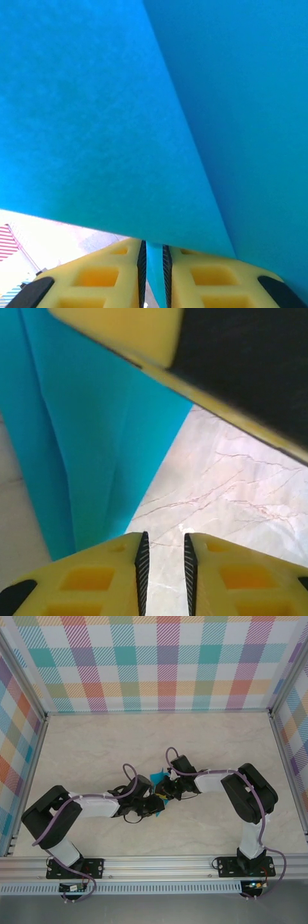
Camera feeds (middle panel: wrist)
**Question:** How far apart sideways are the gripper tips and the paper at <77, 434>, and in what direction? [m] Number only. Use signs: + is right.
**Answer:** -0.025

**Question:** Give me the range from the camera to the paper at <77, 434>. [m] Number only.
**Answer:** 0.082

